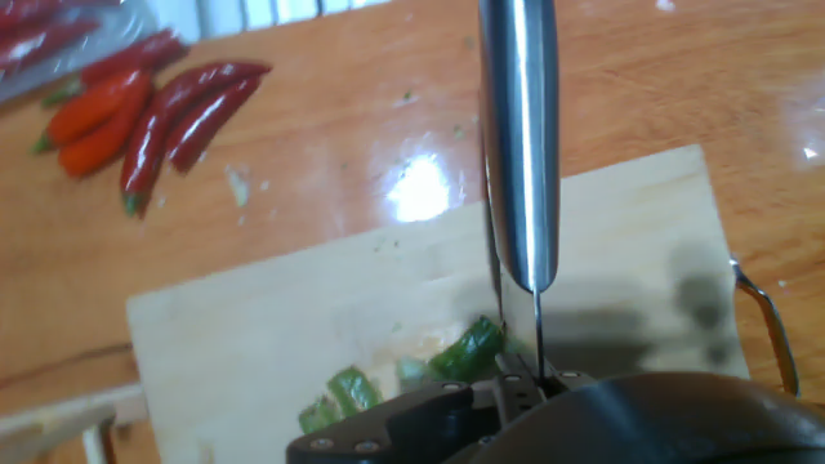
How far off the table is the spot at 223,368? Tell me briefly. The spot at 223,368 is 0.018 meters above the table.
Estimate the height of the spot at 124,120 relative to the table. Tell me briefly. Measured up from the table, the spot at 124,120 is at 0.017 meters.
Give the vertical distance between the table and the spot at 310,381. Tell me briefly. The spot at 310,381 is 0.018 meters above the table.
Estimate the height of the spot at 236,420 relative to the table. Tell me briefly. Measured up from the table, the spot at 236,420 is at 0.018 meters.
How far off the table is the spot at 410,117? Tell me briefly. Measured up from the table, the spot at 410,117 is at 0.000 meters.
